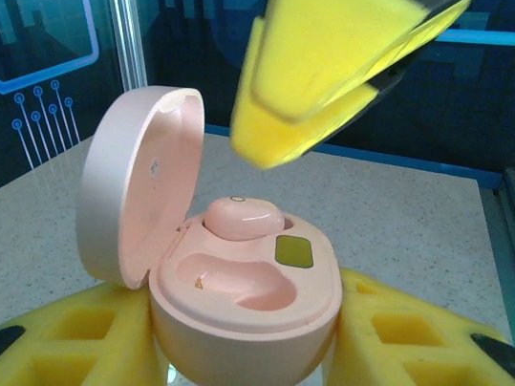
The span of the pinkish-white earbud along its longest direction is 20mm.
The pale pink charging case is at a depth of 61mm.
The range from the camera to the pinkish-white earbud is 91mm.
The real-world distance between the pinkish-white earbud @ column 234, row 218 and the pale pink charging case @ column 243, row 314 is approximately 32mm.
